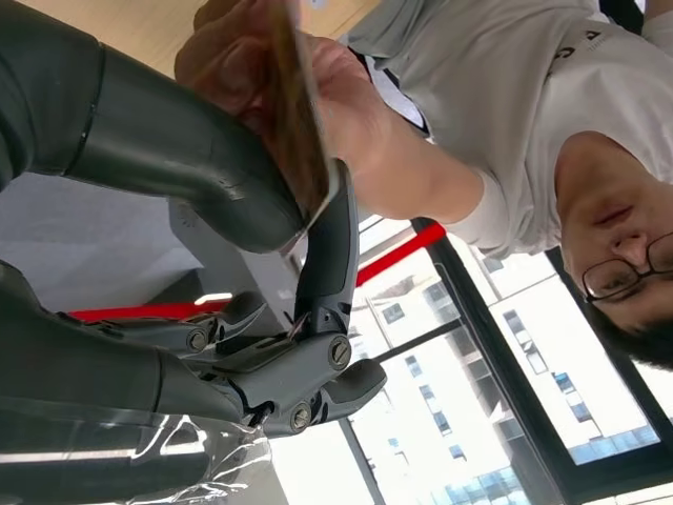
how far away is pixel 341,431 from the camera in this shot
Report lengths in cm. The camera is 371.2 cm from pixel 341,431.
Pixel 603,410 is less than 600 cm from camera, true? yes
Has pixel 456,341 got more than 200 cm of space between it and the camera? yes
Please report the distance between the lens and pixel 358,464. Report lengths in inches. Close to 142.2 in.
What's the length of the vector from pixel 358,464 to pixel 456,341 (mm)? approx 1269 mm
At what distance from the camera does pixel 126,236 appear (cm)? 224.7 cm from the camera.
